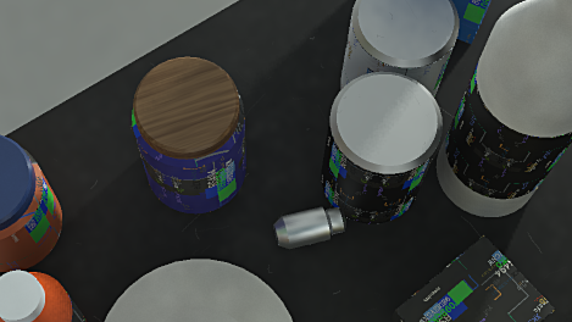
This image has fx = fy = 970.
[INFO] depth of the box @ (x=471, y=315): 673 mm
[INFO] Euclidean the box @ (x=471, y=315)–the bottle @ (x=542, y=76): 201 mm
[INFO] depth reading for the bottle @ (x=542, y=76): 544 mm
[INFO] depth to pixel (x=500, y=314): 674 mm
